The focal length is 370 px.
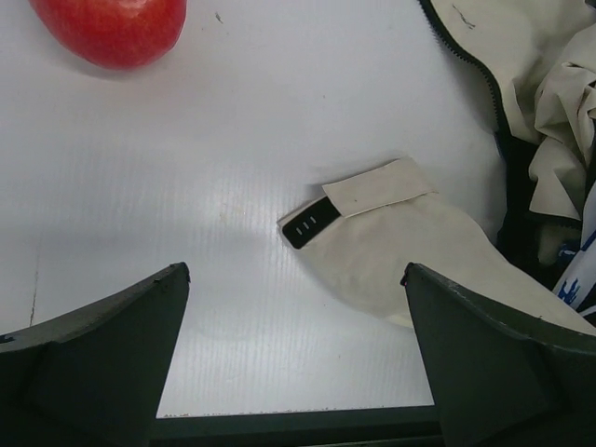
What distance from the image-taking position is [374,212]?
25.8 centimetres

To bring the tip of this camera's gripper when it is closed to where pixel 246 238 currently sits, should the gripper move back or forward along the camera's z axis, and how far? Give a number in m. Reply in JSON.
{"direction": "forward", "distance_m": 0.102}

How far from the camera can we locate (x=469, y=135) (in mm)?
309

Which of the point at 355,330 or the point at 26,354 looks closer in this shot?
the point at 26,354

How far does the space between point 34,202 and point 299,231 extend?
16.1cm

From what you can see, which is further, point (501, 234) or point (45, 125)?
point (501, 234)

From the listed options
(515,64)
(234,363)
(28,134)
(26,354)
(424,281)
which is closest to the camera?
(26,354)

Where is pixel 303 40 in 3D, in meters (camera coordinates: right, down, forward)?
(0.002, -0.135, 0.260)

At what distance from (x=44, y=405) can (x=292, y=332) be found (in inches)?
8.14

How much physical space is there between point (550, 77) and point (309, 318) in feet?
0.85

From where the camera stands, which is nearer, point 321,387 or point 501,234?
point 321,387

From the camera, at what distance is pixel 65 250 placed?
0.22 meters

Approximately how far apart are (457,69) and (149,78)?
0.24 m

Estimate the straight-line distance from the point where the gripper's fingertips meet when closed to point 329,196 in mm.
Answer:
115

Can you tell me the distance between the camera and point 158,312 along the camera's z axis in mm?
118

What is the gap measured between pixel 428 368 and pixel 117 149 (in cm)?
21.0

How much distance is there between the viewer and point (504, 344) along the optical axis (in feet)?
0.26

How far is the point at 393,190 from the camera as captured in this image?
267 mm

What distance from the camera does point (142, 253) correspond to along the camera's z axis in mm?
231

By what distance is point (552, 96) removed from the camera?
27.6 centimetres

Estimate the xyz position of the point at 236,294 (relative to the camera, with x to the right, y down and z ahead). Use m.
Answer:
(-0.044, 0.045, 0.250)

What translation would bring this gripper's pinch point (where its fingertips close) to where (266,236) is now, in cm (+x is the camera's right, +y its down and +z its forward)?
(-2.2, -1.2, 10.6)

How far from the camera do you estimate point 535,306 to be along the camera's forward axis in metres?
0.22

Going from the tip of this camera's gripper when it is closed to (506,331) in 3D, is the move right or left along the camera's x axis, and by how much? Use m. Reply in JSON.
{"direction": "right", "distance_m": 0.047}

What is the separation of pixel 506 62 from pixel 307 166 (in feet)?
0.61

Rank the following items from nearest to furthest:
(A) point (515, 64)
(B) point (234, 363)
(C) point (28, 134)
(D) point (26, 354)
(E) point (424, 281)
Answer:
1. (D) point (26, 354)
2. (E) point (424, 281)
3. (C) point (28, 134)
4. (B) point (234, 363)
5. (A) point (515, 64)

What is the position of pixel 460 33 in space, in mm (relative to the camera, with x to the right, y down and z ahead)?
(129, -158, 292)
